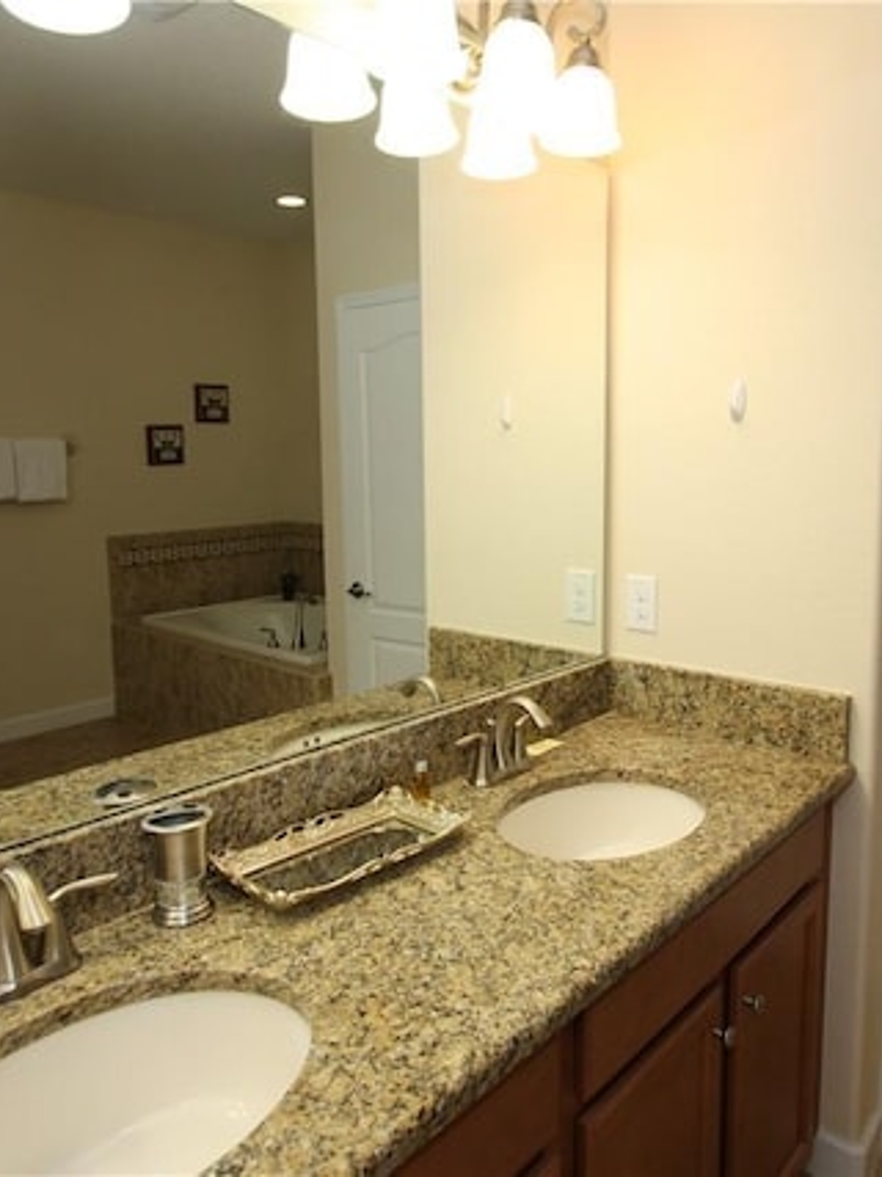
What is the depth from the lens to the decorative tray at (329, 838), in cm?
126.4
